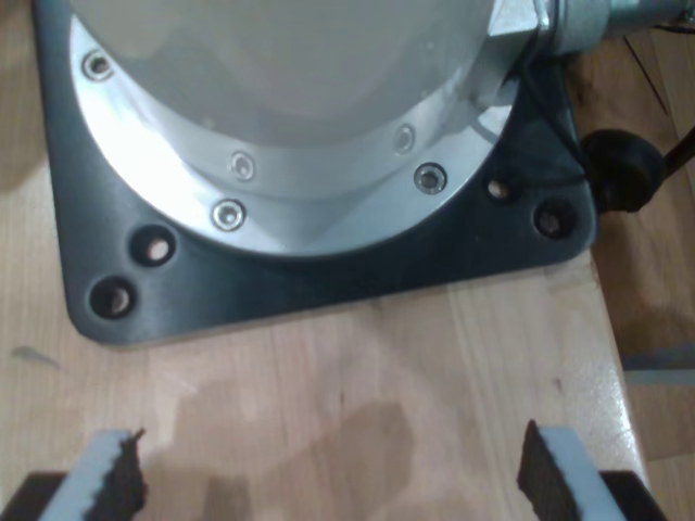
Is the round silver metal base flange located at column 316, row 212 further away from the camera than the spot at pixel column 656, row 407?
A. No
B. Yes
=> A
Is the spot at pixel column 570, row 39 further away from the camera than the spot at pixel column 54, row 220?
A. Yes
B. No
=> B
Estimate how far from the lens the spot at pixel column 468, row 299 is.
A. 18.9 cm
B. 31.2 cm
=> A
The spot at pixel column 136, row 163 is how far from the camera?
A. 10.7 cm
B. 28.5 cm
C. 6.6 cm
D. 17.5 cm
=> D
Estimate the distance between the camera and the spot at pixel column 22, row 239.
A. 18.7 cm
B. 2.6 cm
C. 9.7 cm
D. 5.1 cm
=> A
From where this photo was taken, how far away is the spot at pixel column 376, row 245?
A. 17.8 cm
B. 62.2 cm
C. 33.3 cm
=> A
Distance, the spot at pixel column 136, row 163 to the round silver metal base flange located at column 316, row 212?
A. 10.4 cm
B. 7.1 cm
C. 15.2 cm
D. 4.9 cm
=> D
